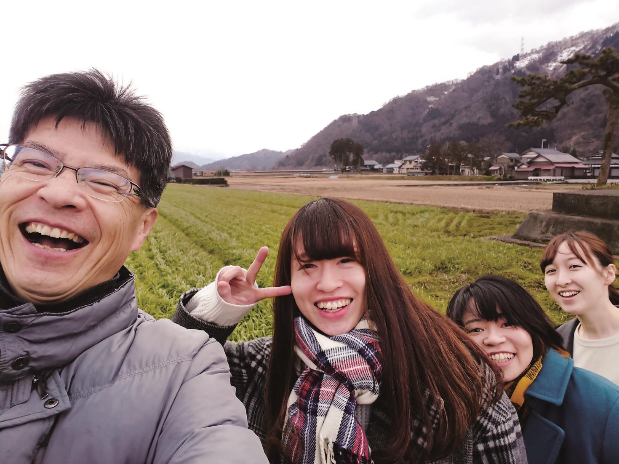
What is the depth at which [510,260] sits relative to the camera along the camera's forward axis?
25.6 ft

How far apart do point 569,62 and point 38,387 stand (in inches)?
668

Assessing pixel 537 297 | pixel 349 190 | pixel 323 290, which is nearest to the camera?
pixel 323 290

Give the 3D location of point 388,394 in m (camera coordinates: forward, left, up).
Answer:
(1.71, -0.36, -0.73)

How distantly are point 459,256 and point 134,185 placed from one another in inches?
309

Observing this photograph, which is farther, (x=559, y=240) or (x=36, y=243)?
(x=559, y=240)

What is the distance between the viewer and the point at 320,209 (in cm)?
184

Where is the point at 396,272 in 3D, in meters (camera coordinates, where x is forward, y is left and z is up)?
(1.87, -0.43, -0.20)

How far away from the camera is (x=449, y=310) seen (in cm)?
243

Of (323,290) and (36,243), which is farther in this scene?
(323,290)

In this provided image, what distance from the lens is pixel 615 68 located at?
500 inches

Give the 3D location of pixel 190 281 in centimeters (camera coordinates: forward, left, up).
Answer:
(655, 204, -85)

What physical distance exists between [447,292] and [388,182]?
4936 cm

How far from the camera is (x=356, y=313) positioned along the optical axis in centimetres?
181

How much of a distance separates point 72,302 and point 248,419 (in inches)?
43.9

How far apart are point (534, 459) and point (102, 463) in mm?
1921

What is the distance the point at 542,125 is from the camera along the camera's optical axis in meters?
13.7

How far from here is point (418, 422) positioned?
5.48 ft

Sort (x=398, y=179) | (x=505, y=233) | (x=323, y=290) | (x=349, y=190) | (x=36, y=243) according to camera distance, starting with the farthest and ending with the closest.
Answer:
1. (x=398, y=179)
2. (x=349, y=190)
3. (x=505, y=233)
4. (x=323, y=290)
5. (x=36, y=243)

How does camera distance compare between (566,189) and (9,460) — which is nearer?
(9,460)

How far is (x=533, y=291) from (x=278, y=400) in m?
5.59

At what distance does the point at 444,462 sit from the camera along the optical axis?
1.70 metres

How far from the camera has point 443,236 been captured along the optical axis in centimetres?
1071
